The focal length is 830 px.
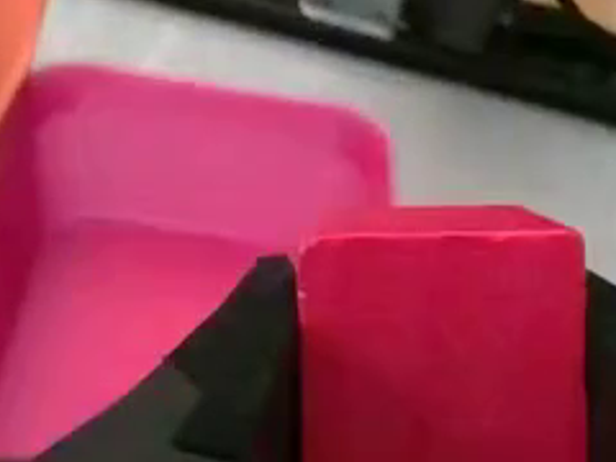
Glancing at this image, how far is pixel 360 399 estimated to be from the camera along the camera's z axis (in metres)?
0.087

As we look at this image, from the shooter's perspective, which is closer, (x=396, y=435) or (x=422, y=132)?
(x=396, y=435)

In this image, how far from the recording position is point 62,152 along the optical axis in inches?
11.81

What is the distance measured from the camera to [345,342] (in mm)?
86

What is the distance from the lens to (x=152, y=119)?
0.963ft

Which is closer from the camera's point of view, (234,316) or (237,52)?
(234,316)

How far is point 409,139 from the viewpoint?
1.306 ft

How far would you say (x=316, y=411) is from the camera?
8.7 cm

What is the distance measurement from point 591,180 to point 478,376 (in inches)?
13.64

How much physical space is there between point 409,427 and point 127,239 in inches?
9.75

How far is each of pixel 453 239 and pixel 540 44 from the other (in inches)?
15.78

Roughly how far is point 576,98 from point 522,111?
0.099ft

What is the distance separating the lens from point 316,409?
0.286ft

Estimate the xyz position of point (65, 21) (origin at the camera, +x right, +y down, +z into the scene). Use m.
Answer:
(-0.119, -0.103, 0.404)

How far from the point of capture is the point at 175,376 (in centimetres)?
7.6

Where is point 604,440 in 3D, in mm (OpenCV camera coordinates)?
(29, 20, 82)

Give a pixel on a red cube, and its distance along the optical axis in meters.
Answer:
[435,363], 0.086 meters
